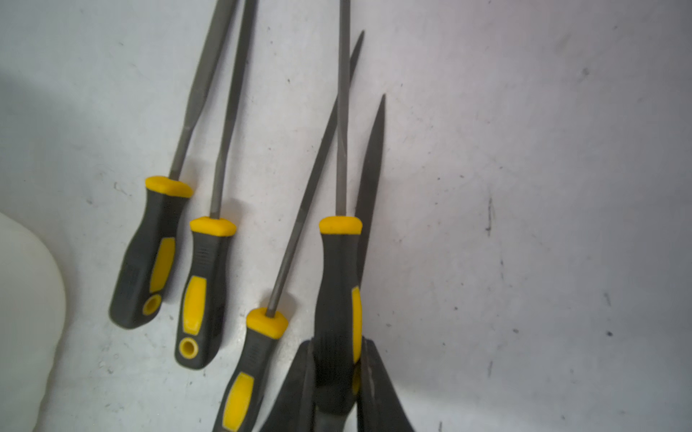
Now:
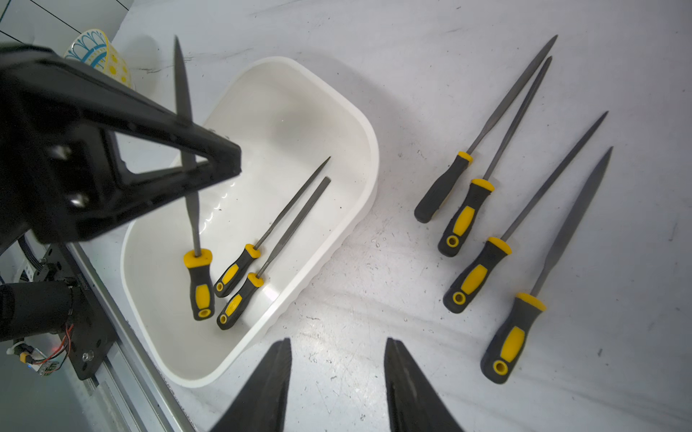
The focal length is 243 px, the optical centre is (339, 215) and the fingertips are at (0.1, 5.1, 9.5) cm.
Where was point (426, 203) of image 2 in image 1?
[120, 300]
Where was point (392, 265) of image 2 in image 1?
[142, 396]
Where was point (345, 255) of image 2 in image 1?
[69, 402]
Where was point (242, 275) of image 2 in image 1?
out of view
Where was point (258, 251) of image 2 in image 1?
out of view
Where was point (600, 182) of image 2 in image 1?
[381, 162]
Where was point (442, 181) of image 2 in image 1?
[135, 248]
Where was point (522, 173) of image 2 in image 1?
[276, 179]
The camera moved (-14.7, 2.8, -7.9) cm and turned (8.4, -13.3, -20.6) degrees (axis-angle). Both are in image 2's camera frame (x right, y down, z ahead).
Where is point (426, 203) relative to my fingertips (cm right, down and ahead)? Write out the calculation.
Match in image 1: (120, 300)
Lens distortion: small
Without the rotation = (120, 300) rotated by (-8.4, 13.3, 20.6) degrees = (181, 259)
Disparity in x = 181 - 426 = -245 px
Pixels from centre = 181 - 339 = -158 px
Depth = (focal length * move right - pixels from centre * move ahead) / disparity = (243 * (-14.7) - (-158) * (-7.9)) / (-245) = (-3572.1 - 1248.2) / (-245) = -4820.3 / (-245) = 19.7 cm
Right of the camera = (x - centre x) * depth / focal length = (426 - 339) * 19.7 / 243 = 7.1 cm
Down from the camera = (y - centre y) * depth / focal length = (203 - 215) * 19.7 / 243 = -1.0 cm
From the fingertips = (right, down, depth) - fingertips = (7.1, -1.0, 19.7) - (0.1, 5.1, 9.5) = (7.0, -6.1, 10.2) cm
Between the fingers? no
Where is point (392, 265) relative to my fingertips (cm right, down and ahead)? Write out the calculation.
Match in image 1: (142, 396)
Lens distortion: small
Without the rotation = (142, 396) rotated by (-8.4, 13.3, 20.6) degrees = (158, 350)
Disparity in x = 158 - 392 = -234 px
Pixels from centre = 158 - 339 = -181 px
Depth = (focal length * move right - pixels from centre * move ahead) / disparity = (243 * (-14.7) - (-181) * (-7.9)) / (-234) = (-3572.1 - 1429.9) / (-234) = -5002 / (-234) = 21.4 cm
Right of the camera ~ 4.7 cm
Down from the camera ~ 4.1 cm
From the fingertips = (right, down, depth) - fingertips = (4.7, 4.1, 21.4) - (0.1, 5.1, 9.5) = (4.6, -1.0, 11.9) cm
Between the fingers? no
